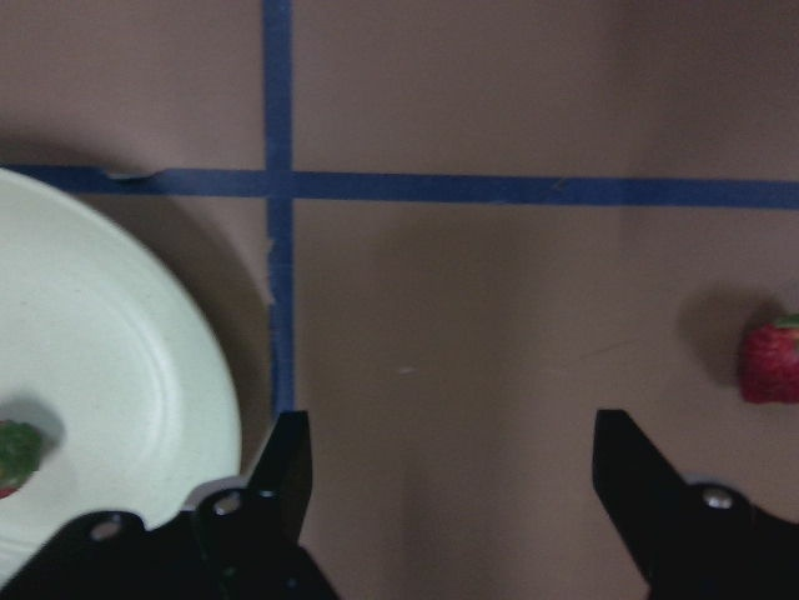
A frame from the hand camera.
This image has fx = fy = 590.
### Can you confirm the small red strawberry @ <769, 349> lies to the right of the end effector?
Yep.

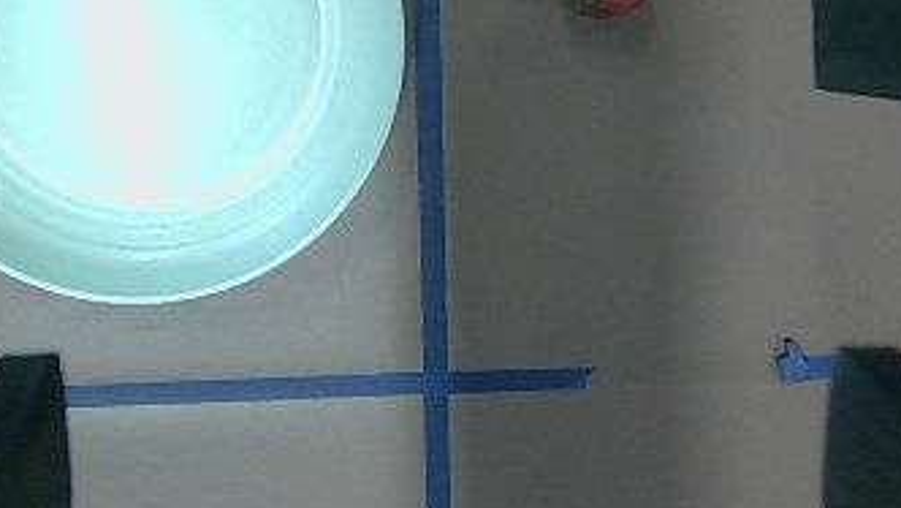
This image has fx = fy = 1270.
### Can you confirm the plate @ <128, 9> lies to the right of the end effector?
Nope.

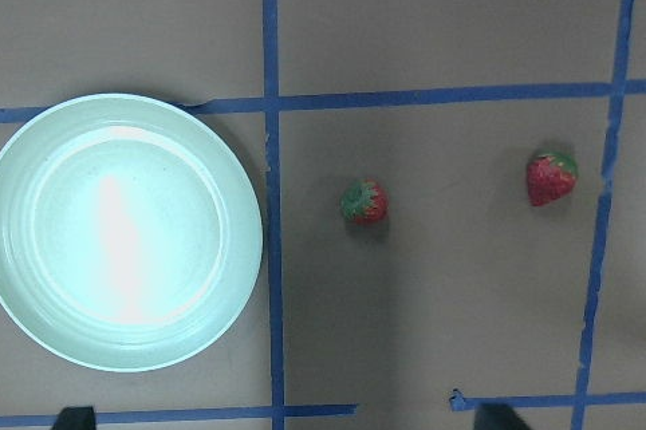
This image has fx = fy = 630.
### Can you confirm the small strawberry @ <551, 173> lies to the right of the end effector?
Yep.

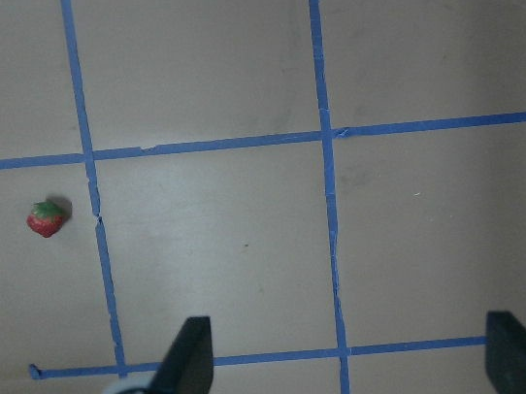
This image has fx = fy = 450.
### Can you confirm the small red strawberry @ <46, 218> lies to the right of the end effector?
Nope.

